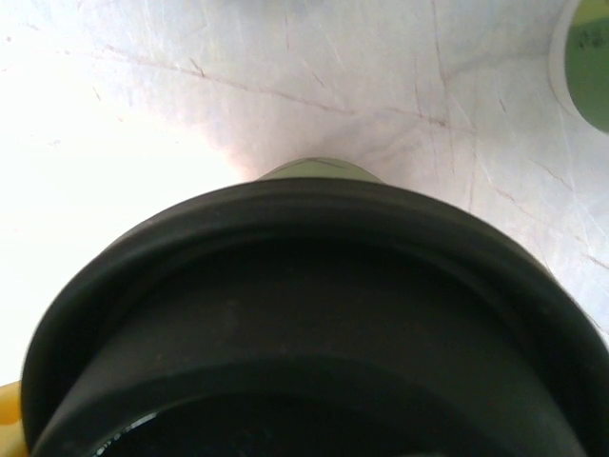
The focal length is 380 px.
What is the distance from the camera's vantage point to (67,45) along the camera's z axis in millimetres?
143

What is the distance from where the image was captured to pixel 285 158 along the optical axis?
0.509ft

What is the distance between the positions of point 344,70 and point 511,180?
0.082 metres

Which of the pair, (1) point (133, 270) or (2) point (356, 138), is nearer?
(1) point (133, 270)

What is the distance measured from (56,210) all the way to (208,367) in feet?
0.537

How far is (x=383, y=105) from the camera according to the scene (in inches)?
5.75

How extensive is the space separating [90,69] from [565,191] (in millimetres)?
199

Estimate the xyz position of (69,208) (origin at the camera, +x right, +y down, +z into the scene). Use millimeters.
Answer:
(-104, -9, 167)

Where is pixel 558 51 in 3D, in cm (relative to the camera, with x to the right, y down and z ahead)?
(9.5, -6.6, 13.7)

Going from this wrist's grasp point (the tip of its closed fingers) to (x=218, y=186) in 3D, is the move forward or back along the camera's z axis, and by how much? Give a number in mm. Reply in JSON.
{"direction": "forward", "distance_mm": 68}

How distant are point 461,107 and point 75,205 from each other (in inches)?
6.64

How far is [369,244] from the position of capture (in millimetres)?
50

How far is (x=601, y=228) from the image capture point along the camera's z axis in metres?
0.160

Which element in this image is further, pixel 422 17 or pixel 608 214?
pixel 608 214

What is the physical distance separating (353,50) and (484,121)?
0.059 metres

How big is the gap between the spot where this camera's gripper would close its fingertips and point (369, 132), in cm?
9.7

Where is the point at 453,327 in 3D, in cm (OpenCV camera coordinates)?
(1.9, 1.2, 4.6)

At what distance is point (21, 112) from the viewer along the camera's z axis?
0.502 feet

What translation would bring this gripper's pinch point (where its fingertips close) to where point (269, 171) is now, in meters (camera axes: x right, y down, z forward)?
(-0.014, -0.059, 0.064)

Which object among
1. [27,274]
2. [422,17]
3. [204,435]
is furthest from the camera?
[27,274]

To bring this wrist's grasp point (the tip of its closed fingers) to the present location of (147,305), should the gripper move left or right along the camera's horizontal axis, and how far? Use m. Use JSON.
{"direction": "left", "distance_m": 0.023}

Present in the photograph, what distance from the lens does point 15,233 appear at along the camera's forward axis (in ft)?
0.565

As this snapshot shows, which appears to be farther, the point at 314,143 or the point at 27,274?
the point at 27,274

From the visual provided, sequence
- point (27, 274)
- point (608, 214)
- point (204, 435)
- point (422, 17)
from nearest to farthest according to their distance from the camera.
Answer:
point (204, 435), point (422, 17), point (608, 214), point (27, 274)

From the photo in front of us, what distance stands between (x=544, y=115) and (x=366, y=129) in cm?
6.9

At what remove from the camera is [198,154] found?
0.156 meters

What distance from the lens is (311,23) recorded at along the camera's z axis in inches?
5.40
